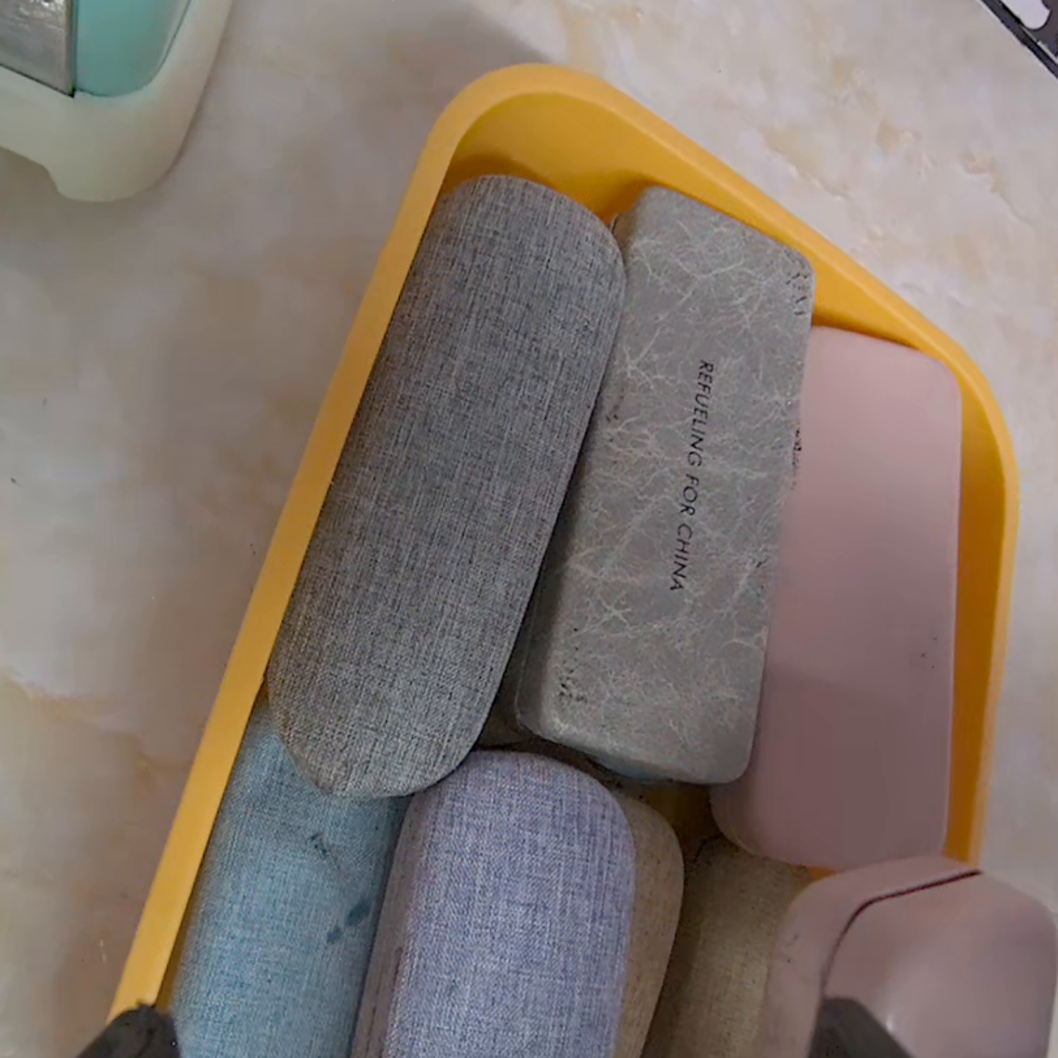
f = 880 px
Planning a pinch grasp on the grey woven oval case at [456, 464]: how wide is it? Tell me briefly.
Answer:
My estimate is 0.054 meters.
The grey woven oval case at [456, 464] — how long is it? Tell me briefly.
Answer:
Around 0.157 meters, longest side.
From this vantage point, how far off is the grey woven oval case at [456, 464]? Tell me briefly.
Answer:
0.215 meters, roughly.
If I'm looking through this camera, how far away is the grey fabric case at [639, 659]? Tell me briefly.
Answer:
Roughly 0.235 meters.
